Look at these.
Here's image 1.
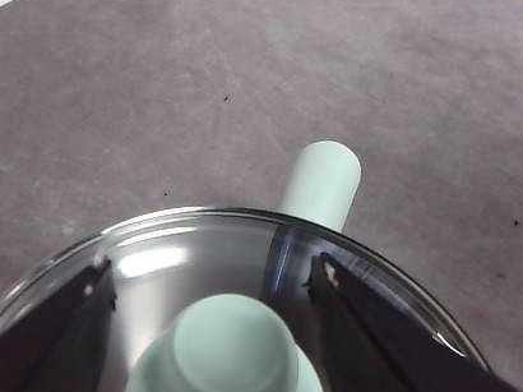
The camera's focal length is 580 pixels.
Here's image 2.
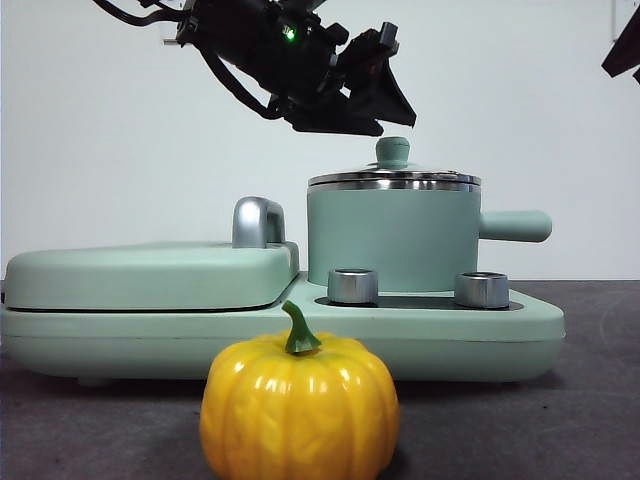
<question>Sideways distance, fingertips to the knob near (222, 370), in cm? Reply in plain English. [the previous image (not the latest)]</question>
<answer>Centering the tool tip on the knob near (222, 370) calls for a sideways translation of 0.1 cm to the right.</answer>
